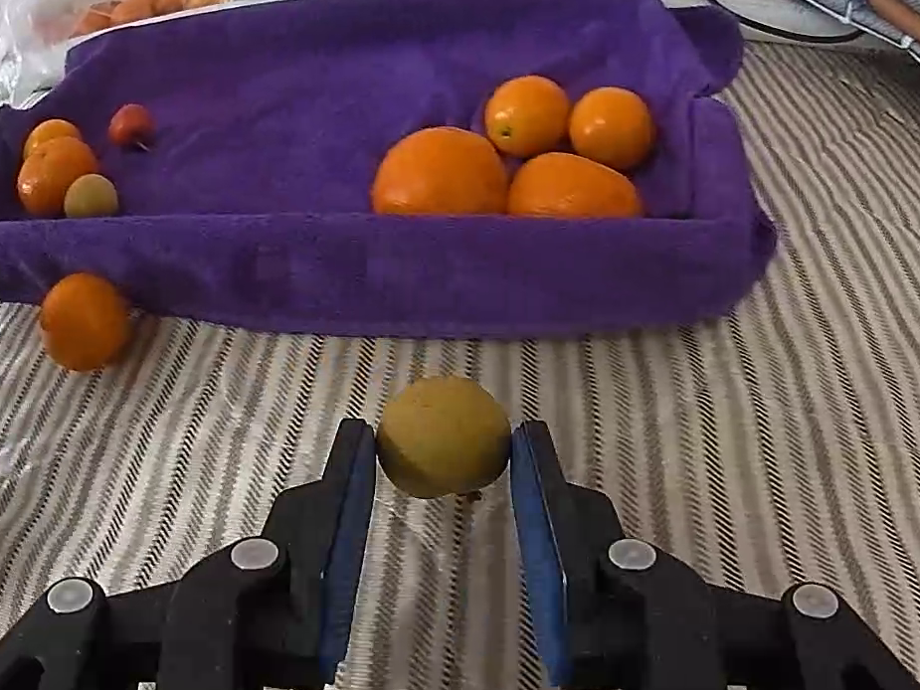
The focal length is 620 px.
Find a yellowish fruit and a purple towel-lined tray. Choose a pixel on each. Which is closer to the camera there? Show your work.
Yellowish fruit: at (441, 437), depth ≈ 11.2 cm
Purple towel-lined tray: at (332, 271), depth ≈ 17.0 cm
Compare the depths: 11.2 < 17.0
Answer: yellowish fruit
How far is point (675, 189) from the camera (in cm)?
19.4
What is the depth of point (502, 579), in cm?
12.7
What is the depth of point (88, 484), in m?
0.15
